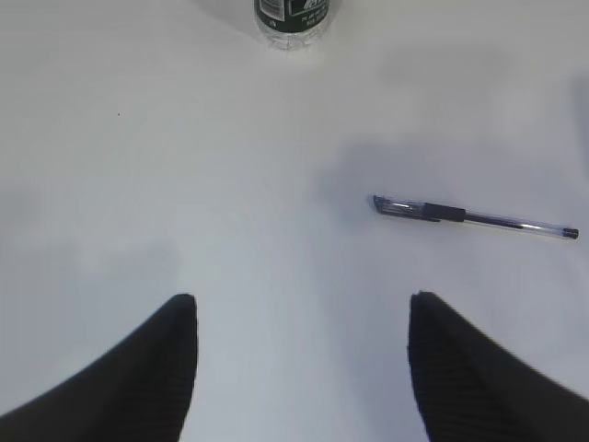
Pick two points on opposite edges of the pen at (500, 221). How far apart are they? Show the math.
Physical span ≈ 14.9 cm
Opposite edges: (374, 204), (578, 232)
Span in the image = √((578 − 374)² + (232 − 204)²) = 206 px
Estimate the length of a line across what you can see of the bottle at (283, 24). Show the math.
Physical span ≈ 5.5 cm
Opposite edges: (259, 24), (327, 24)
Span in the image = 327 − 259 = 68 px
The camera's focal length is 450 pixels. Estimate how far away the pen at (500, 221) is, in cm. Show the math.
Depth = focal length × physical span / span in the image = 450 × 14.9 / 206 = 32.5 cm
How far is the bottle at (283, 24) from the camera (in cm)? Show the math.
Depth = focal length × physical span / span in the image = 450 × 5.5 / 68 = 36.4 cm
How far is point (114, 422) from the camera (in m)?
0.070
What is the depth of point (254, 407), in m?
0.309
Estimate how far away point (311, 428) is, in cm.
30.5
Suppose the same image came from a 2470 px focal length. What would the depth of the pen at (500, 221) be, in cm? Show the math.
Depth = focal length × physical span / span in the image = 2470 × 14.9 / 206 = 178.7 cm
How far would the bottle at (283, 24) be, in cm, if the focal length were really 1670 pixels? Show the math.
Depth = focal length × physical span / span in the image = 1670 × 5.5 / 68 = 135.1 cm
